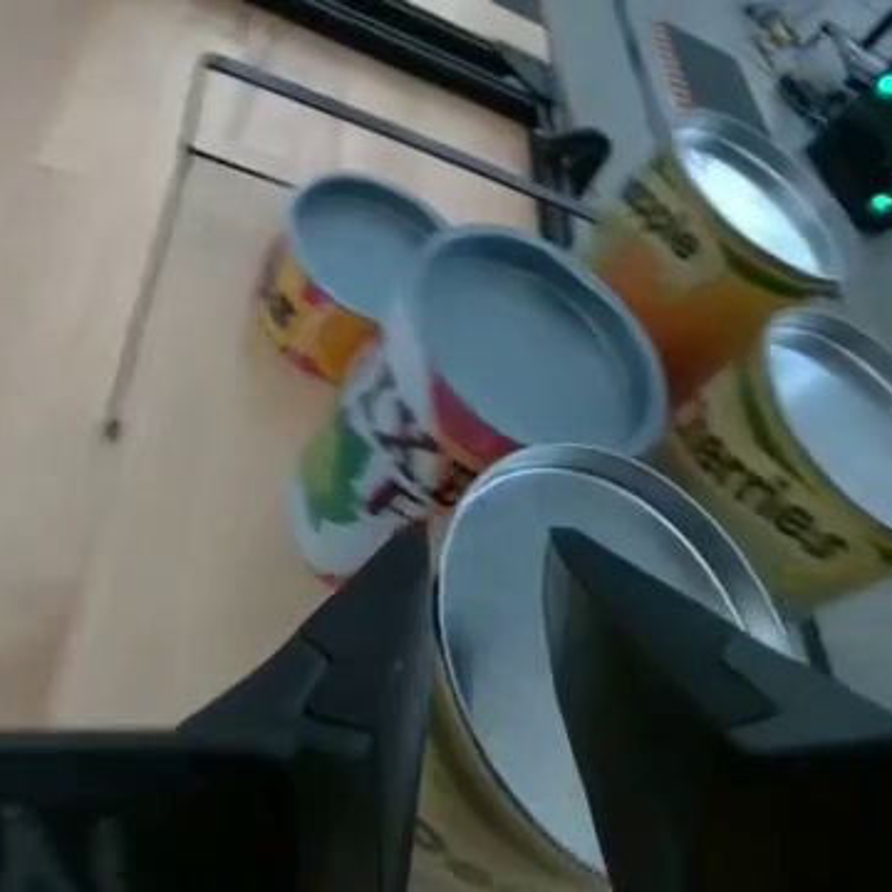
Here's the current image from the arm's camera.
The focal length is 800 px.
remaining stroke from fingertips to the tin located at (813,449): 6.7 cm.
the can located at (360,226) vertical misalignment, end effector frame: 3.1 cm up.
the can located at (360,226) sideways distance from gripper: 2.8 cm left.
L/R offset from the fingertips to the tin located at (813,449): 7.7 cm right.
fingertip plane to the can located at (360,226): 16.9 cm.
